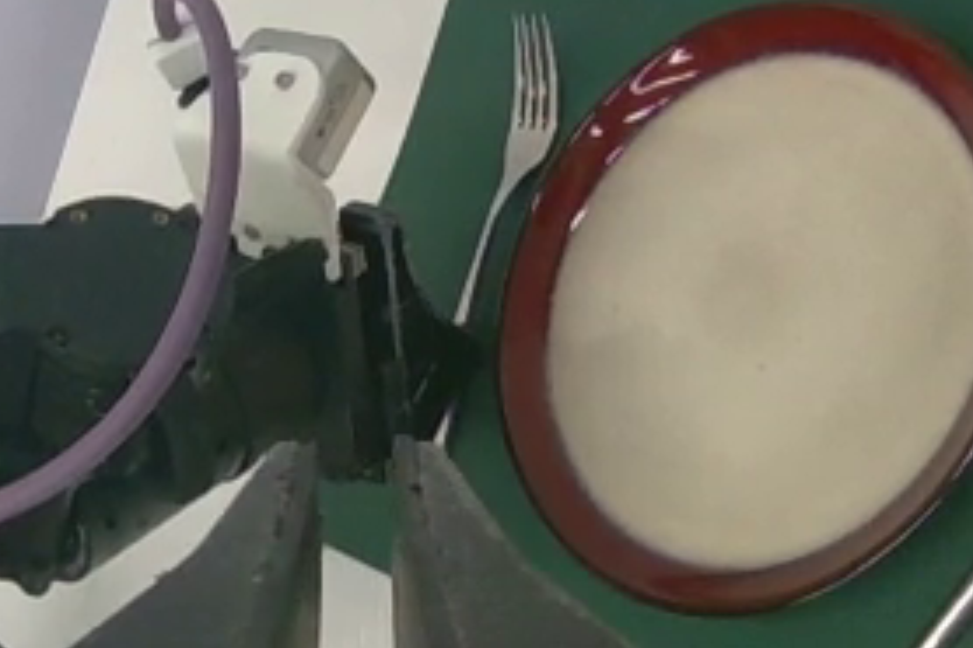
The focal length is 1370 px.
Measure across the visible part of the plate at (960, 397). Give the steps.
Physical span: about 19.7 cm
Edges: (672, 608), (856, 8)
Span in the image = sqrt((856 - 672)^2 + (608 - 8)^2) = 628 px
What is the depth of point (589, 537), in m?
0.46
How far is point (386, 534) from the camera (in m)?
0.57
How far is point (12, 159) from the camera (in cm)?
98.7
